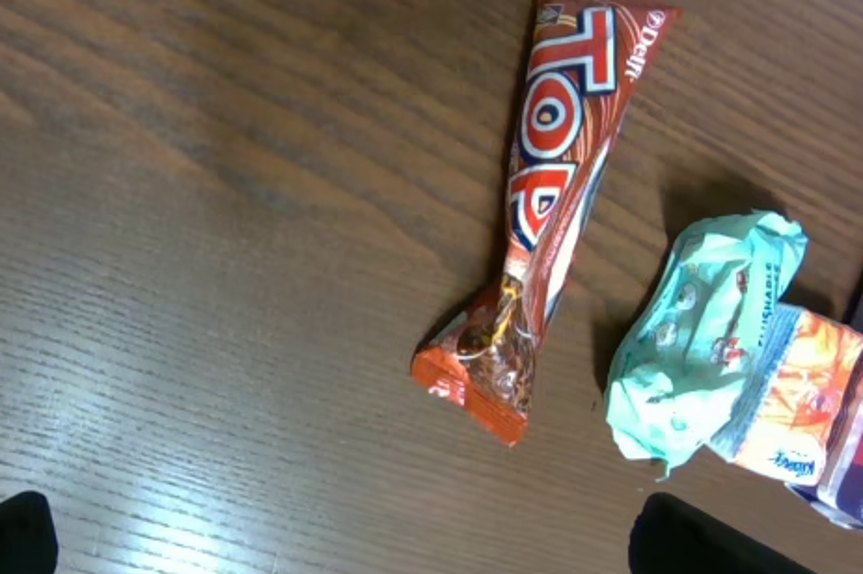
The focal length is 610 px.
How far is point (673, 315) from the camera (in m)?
0.248
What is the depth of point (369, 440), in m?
0.263
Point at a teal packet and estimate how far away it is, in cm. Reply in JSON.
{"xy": [686, 356], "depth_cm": 24.2}
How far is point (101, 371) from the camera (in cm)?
23.7
